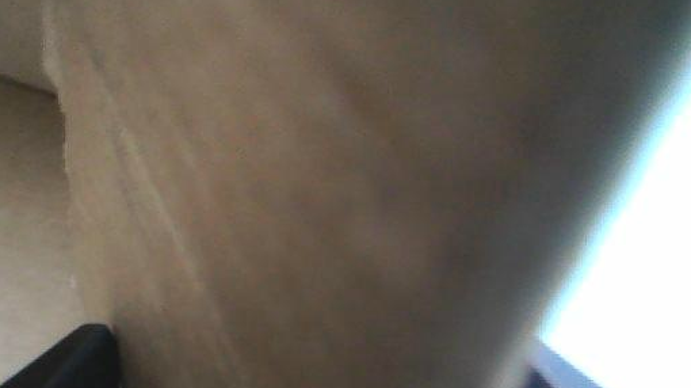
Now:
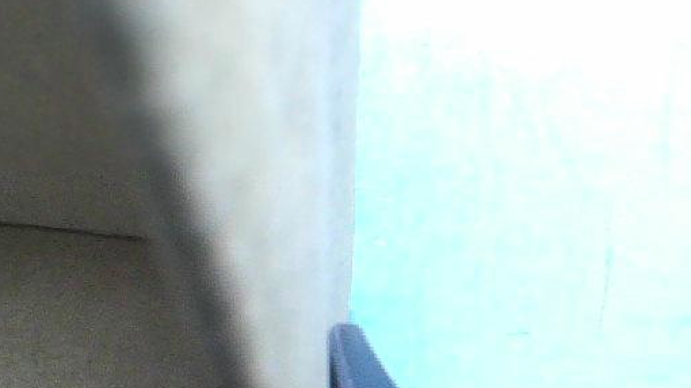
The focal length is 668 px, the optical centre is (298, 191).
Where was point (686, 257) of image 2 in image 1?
out of view
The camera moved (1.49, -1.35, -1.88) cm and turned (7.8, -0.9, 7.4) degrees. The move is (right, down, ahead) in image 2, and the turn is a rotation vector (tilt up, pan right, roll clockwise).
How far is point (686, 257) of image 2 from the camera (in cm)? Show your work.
Same point in image 1: out of view, so can't triangulate
Estimated depth ≈ 20.5 cm
